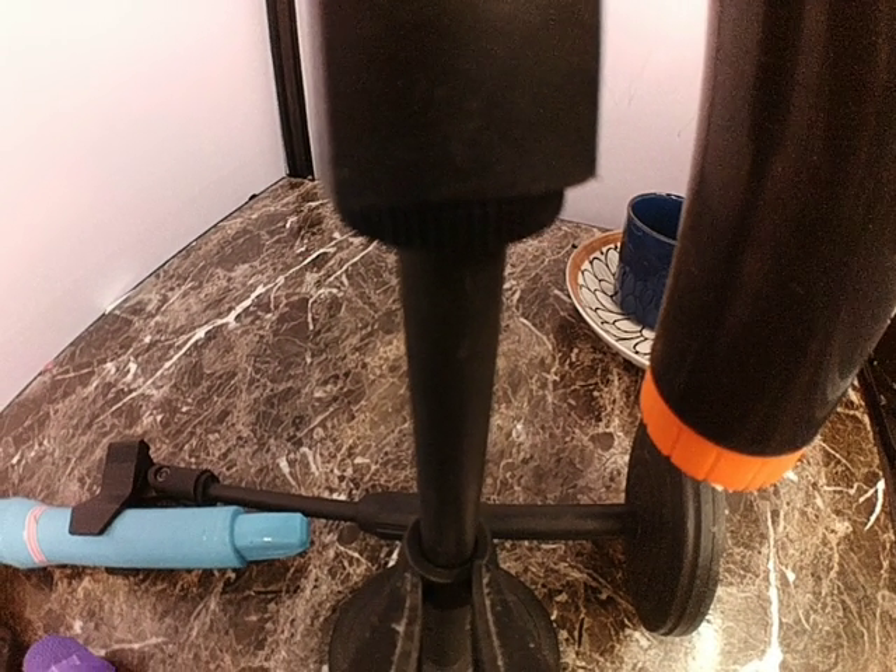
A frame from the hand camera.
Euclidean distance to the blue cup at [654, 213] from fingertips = 14 inches
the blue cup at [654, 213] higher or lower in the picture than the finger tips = higher
